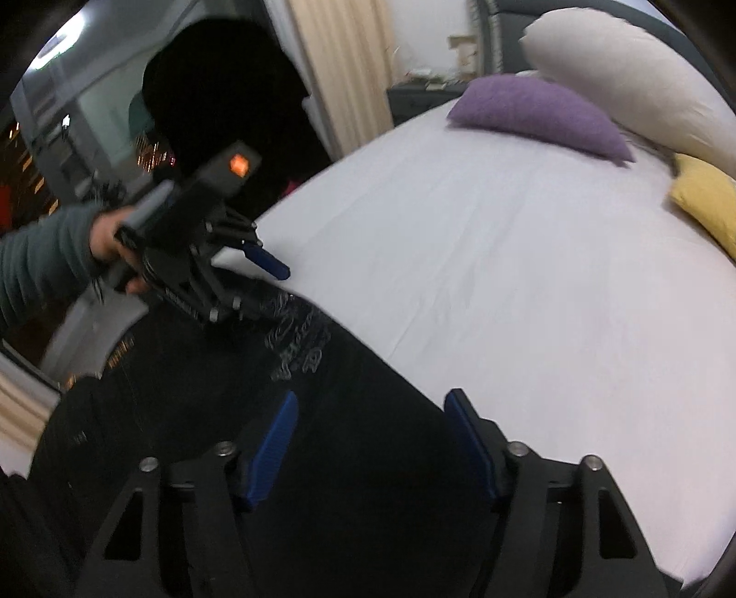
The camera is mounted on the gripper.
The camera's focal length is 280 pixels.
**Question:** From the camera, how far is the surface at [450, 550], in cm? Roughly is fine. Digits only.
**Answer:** 11

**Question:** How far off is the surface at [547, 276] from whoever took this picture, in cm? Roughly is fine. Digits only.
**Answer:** 20

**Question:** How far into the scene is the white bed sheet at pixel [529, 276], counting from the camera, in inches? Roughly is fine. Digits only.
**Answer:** 8

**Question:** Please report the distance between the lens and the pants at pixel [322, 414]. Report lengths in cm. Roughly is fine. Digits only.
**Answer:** 17

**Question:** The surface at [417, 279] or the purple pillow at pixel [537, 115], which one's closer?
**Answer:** surface at [417, 279]

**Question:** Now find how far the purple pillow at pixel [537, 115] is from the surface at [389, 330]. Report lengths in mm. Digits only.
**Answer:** 502

